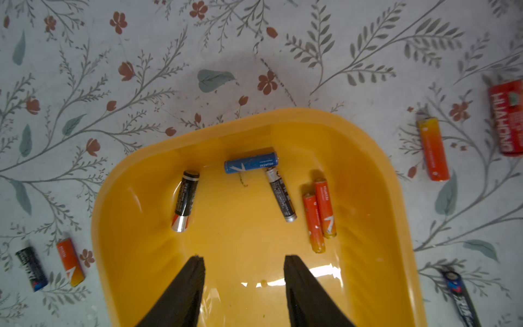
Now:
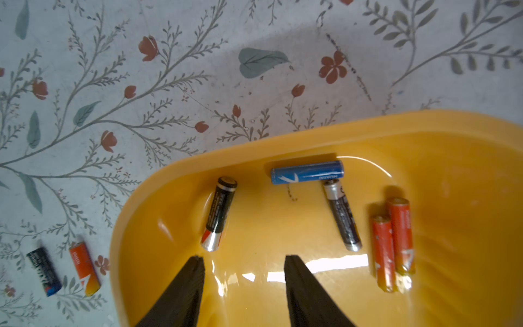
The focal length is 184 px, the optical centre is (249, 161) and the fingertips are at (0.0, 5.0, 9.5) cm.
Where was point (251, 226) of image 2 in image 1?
[213, 209]
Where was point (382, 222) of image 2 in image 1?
[309, 197]
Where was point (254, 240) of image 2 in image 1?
[216, 221]
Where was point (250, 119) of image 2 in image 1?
[209, 124]
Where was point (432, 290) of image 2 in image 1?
[350, 247]
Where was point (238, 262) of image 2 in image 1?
[204, 241]
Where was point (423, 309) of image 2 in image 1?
[345, 264]
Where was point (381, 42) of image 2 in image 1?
[299, 64]
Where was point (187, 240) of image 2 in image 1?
[160, 224]
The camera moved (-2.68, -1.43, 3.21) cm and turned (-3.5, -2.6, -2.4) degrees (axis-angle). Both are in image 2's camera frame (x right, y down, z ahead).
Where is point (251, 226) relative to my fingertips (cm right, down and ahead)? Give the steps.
Same point in image 1: (213, 209)
Lens distortion: small
Without the rotation = (213, 209) rotated by (3.5, 2.6, 2.4) degrees = (220, 196)
Shift in x = 220 - 251 = -31 px
Pixels from centre = 220 - 249 = -29 px
Depth = (focal length * move right - pixels from centre * move ahead) / shift = (184 * (-2.68) - (-29) * 3.21) / (-31) = (-493.12 - (-93.09)) / (-31) = -400.03 / (-31) = 12.9 cm
Right of the camera: about 0.2 cm
Down from the camera: about 4.3 cm
From the fingertips = (right, down, depth) - fingertips = (0.2, 4.3, 12.9) - (0.0, 5.0, 9.5) = (0.2, -0.7, 3.4) cm
Is that point where the fingertips would close? no
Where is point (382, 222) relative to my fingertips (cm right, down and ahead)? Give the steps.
Same point in image 1: (309, 197)
Lens distortion: small
Without the rotation = (309, 197) rotated by (3.5, 2.6, 2.4) degrees = (316, 189)
Shift in x = 316 - 382 = -66 px
Pixels from centre = 316 - 249 = 67 px
Depth = (focal length * move right - pixels from centre * move ahead) / shift = (184 * (-2.68) - 67 * 3.21) / (-66) = (-493.12 - 215.07) / (-66) = -708.19 / (-66) = 10.7 cm
Right of the camera: about 7.8 cm
Down from the camera: about 3.3 cm
From the fingertips = (right, down, depth) - fingertips = (7.8, 3.3, 10.7) - (0.0, 5.0, 9.5) = (7.8, -1.7, 1.2) cm
Is that point where the fingertips would close? no
